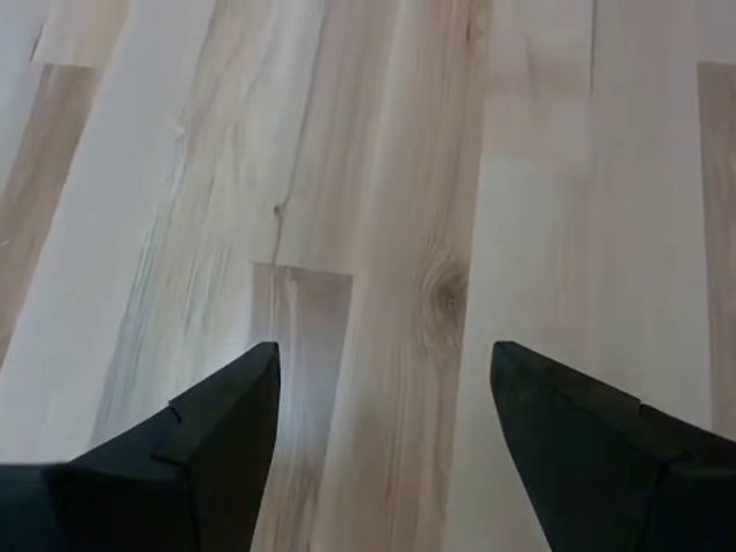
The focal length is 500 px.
What depth does the camera see the surface at x=270, y=273 at? In mm, please. Return JSON. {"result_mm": 194}
Straight-line distance, the surface at x=448, y=419 to the surface at x=489, y=229? In mm, please. Return JSON. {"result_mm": 75}
Estimate the camera's range to the surface at x=707, y=391. In mm, please. Return JSON. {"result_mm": 180}
what is distance of the surface at x=489, y=229 to the camera
In mm, please. Return JSON. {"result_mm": 199}
Which is the far one, the surface at x=448, y=419 or the surface at x=402, y=189? Return JSON. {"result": "surface at x=402, y=189"}
Between the surface at x=270, y=273 and the surface at x=278, y=276, how far is it? In mm, please. Return JSON. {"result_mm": 3}
What depth does the camera see the surface at x=278, y=276 at? In mm, please. Return JSON. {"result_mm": 194}
